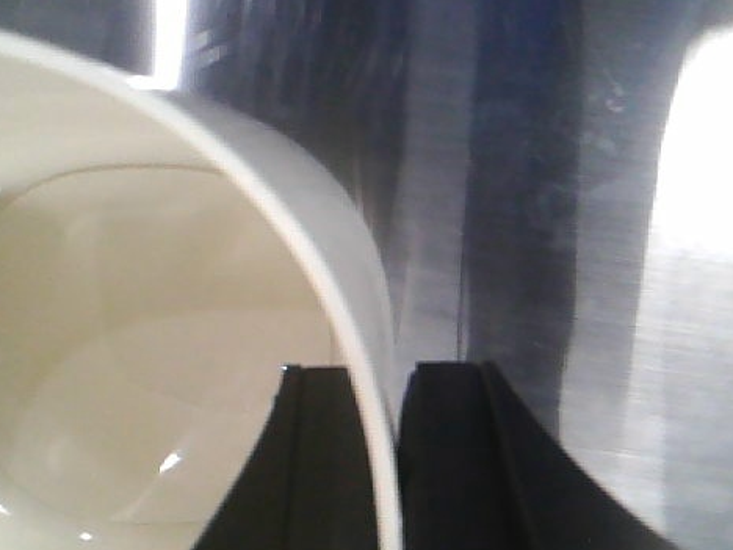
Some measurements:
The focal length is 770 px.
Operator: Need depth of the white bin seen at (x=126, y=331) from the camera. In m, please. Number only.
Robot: 0.185
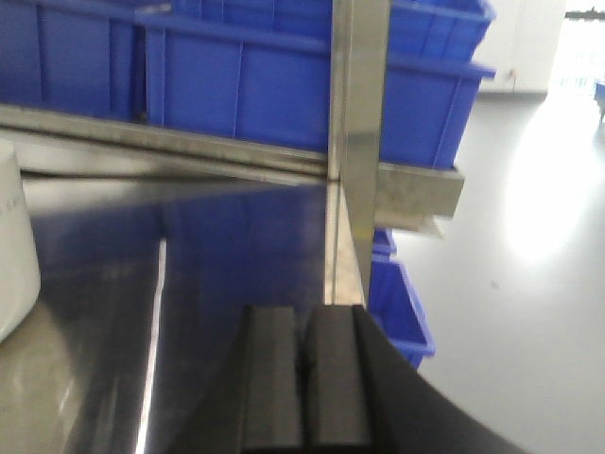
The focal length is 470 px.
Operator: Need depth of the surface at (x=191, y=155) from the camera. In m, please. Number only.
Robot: 0.644
